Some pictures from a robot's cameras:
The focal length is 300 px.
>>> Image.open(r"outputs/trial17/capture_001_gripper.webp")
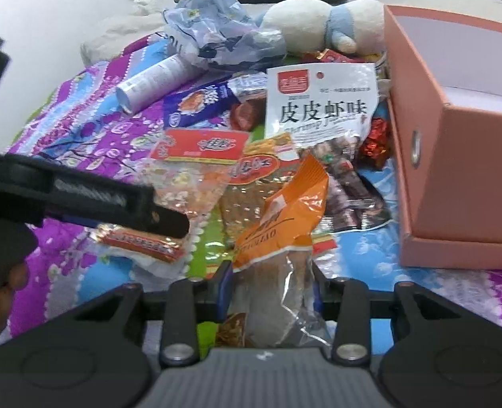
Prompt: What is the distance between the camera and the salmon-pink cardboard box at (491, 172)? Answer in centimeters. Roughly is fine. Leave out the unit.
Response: 12

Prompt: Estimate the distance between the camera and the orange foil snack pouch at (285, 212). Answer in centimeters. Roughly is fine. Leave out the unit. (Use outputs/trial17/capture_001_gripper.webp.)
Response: 13

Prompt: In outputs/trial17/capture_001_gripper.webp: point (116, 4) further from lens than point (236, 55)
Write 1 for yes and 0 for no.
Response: 1

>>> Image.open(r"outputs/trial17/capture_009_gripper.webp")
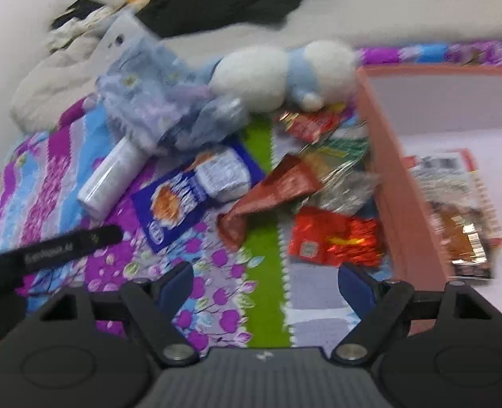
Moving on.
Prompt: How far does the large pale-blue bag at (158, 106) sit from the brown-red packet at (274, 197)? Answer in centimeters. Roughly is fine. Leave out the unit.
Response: 25

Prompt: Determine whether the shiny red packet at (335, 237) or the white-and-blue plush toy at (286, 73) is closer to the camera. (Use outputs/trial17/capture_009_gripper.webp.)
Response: shiny red packet

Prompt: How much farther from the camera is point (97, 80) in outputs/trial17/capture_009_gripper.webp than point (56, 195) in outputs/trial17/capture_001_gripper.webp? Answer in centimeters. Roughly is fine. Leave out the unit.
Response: 33

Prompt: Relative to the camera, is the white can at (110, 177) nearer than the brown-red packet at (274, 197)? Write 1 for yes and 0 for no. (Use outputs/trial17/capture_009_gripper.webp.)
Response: 0

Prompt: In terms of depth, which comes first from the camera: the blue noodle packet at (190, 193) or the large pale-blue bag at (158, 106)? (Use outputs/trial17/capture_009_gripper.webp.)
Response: blue noodle packet

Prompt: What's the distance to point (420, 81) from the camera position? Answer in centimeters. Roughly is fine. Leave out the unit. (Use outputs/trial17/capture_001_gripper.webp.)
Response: 15

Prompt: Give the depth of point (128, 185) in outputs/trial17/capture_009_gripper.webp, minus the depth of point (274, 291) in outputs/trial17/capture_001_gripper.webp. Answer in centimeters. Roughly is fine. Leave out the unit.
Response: 32

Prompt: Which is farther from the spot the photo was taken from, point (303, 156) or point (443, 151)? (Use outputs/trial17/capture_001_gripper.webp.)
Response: point (303, 156)

